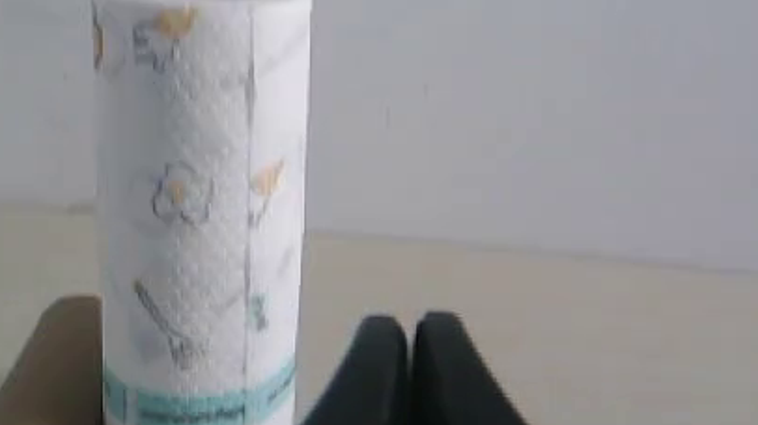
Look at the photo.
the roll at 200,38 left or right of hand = left
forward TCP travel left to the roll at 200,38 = 198 millimetres
